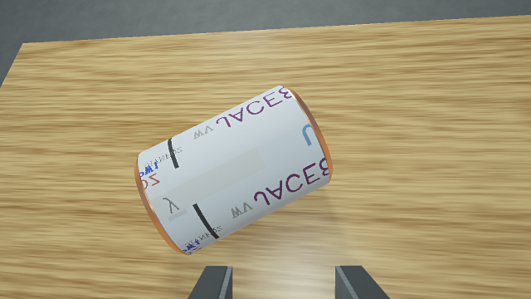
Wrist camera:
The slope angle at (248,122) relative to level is 8°.
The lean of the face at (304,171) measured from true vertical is 30°.
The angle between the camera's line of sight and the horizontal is 62°.
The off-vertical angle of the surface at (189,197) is 58°.
